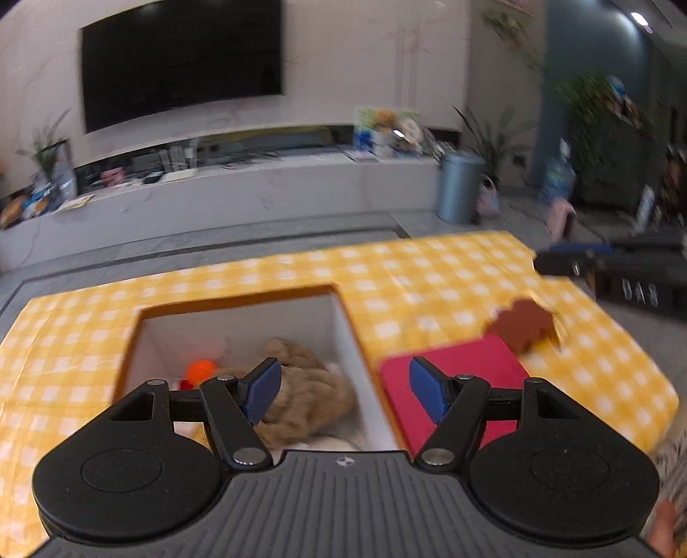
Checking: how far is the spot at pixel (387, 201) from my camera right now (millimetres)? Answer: 1835 mm
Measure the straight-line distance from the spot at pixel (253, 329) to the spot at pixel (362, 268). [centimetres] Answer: 28.2 cm
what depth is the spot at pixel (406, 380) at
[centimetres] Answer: 22.8 cm
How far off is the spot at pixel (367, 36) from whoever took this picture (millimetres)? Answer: 1462 mm
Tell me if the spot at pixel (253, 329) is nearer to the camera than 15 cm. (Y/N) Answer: N
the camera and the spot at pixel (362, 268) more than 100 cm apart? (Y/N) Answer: N
